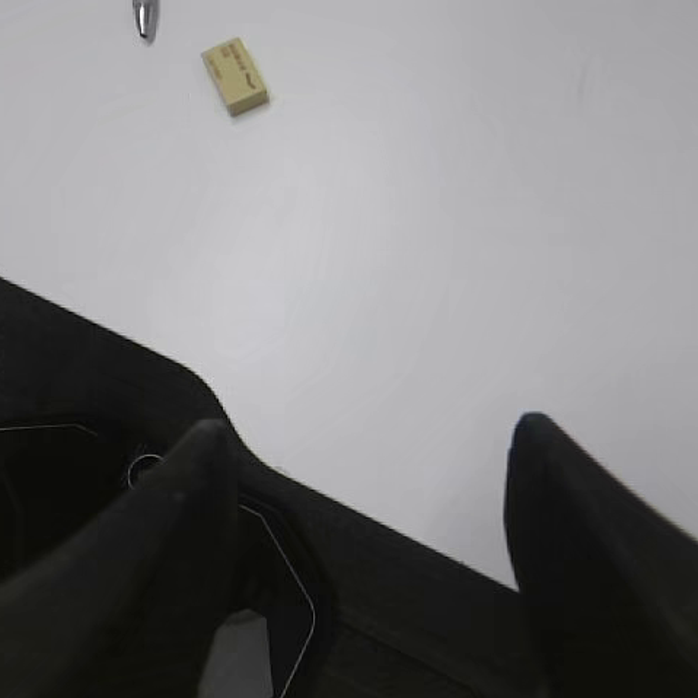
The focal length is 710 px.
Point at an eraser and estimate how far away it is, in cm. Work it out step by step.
Pixel: (235, 76)
Edges: (219, 44), (253, 110)
Span in the image = √((253 - 219)² + (110 - 44)²) = 74 px
True span ≈ 3.5 cm
Distance from the camera = focal length · true span / span in the image = 710 · 3.5 / 74 = 33.6 cm
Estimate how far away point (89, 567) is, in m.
0.076
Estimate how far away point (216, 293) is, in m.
0.336
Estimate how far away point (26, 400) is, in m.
1.006
